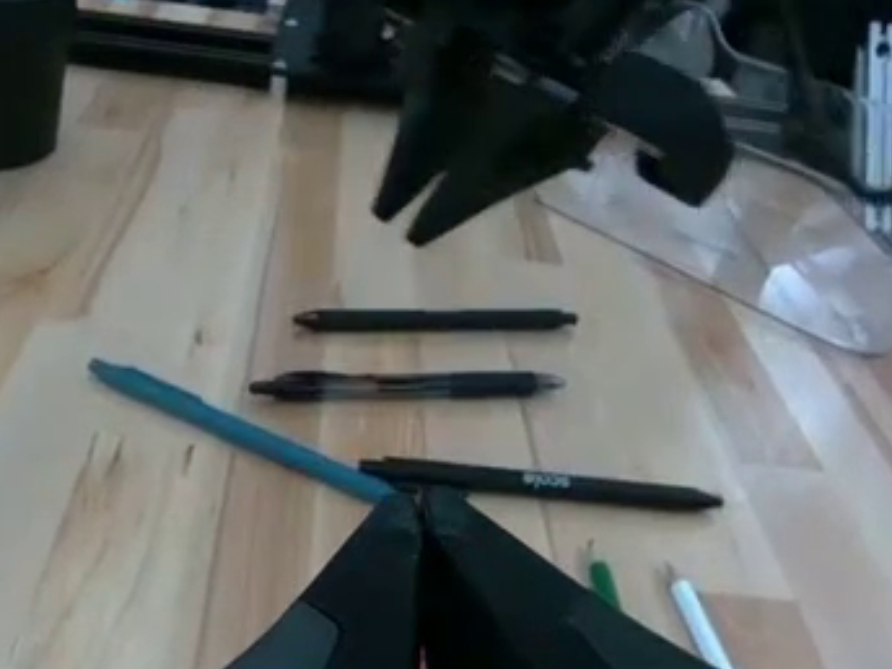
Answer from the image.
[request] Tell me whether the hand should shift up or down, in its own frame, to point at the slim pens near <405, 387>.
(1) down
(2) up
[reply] (1)
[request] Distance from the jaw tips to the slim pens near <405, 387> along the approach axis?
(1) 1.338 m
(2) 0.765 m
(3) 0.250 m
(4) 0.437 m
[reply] (3)
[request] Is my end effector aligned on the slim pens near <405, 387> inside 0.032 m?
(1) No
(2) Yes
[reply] (1)
